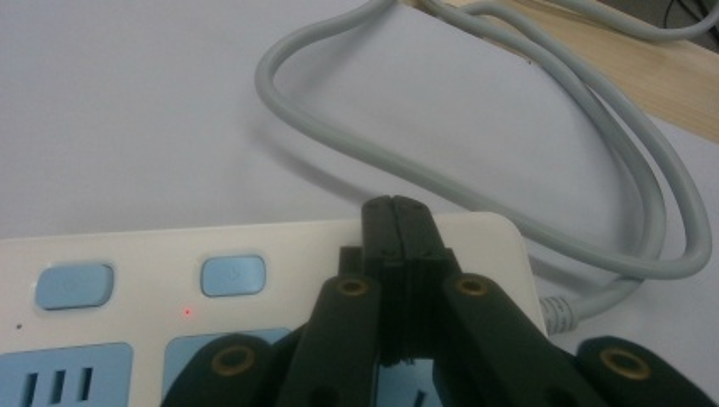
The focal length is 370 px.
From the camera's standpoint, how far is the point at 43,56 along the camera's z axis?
0.159 metres

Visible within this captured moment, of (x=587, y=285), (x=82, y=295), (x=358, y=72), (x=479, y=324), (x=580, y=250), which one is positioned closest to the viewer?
(x=479, y=324)

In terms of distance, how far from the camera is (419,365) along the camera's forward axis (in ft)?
0.273

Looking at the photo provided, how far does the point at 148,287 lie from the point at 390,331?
70 millimetres

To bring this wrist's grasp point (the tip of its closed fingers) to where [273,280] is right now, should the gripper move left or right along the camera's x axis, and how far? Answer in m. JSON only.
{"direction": "left", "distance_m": 0.034}

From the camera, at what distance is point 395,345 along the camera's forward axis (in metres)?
0.081

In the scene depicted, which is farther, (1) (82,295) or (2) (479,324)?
(1) (82,295)

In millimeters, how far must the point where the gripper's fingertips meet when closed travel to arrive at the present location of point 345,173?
50

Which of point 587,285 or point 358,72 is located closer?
point 587,285

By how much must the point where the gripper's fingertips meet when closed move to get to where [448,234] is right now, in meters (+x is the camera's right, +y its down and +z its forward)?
(0.020, 0.001, 0.006)

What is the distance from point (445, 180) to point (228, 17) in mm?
133

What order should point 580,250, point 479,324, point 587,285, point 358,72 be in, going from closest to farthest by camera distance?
point 479,324 < point 580,250 < point 587,285 < point 358,72

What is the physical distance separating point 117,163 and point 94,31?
0.071 m

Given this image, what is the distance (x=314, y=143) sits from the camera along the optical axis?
0.520ft

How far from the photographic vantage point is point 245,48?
172 millimetres

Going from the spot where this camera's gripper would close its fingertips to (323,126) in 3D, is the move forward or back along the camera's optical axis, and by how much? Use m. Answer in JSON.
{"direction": "forward", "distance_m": 0.020}

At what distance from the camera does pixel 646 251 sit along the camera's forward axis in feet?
0.452

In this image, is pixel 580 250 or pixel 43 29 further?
pixel 43 29

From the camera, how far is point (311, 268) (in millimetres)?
110

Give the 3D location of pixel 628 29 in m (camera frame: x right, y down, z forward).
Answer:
(0.173, -0.112, 0.234)

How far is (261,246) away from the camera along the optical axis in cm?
11.1

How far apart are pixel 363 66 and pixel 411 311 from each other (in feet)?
0.430

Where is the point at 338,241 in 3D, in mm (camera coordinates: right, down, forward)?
(-6, 11, 113)

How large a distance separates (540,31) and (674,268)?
0.137 meters

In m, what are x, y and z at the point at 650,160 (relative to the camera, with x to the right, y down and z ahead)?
(0.135, -0.021, 0.169)

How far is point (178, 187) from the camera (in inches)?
5.71

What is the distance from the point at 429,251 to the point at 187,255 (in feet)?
0.234
